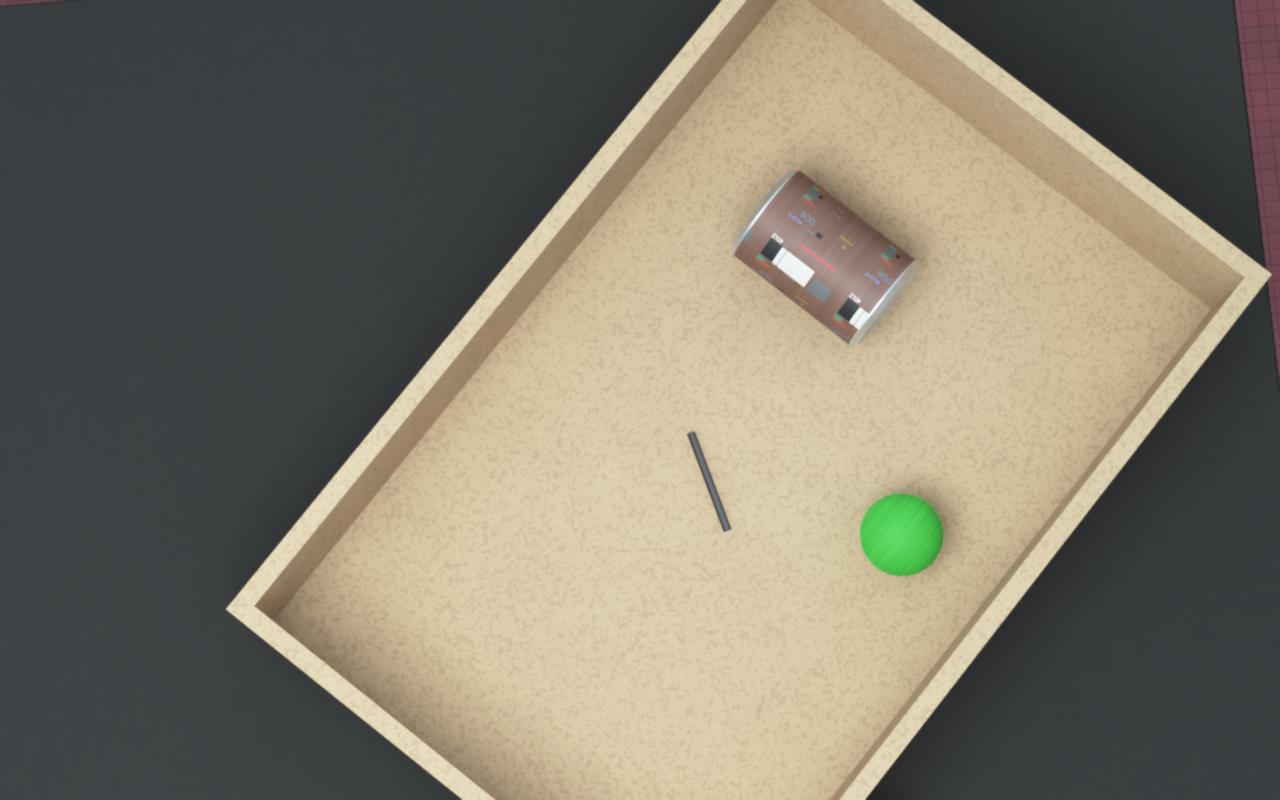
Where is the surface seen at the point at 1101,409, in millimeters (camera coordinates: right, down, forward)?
(321, 7, 2109)

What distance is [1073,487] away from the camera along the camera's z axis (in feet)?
6.84

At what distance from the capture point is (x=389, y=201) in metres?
2.13

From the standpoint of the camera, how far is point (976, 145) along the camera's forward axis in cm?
213.7

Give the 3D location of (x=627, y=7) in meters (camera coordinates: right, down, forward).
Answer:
(-0.009, -0.279, 2.154)

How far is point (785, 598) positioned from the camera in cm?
208.8

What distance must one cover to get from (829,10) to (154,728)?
0.69m

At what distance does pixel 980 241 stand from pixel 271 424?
51.1 cm

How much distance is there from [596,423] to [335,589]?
0.700 feet

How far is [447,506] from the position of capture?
209.7cm

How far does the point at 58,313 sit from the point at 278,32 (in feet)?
0.83

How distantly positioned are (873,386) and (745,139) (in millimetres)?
197

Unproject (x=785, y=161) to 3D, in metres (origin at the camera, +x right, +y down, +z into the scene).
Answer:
(0.102, -0.168, 2.134)

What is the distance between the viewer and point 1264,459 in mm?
2107

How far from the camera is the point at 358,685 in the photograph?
2.08 metres

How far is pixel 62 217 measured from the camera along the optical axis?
212.9 centimetres

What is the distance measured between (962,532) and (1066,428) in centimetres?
10.3

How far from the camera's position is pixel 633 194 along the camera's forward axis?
2130 millimetres
